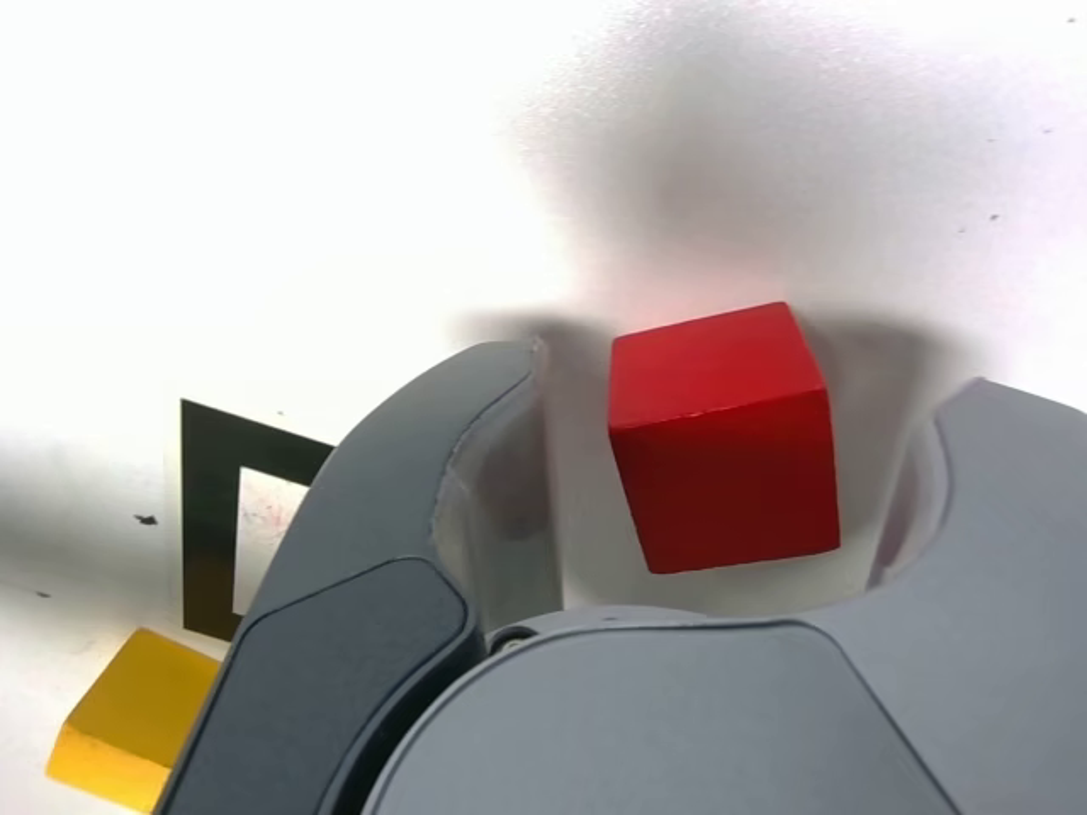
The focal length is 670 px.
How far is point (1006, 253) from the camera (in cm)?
13.8
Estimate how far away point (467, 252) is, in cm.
15.2
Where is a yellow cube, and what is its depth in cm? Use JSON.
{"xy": [126, 722], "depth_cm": 22.1}
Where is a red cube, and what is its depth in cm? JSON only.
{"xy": [722, 433], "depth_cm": 12.4}
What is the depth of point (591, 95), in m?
0.132
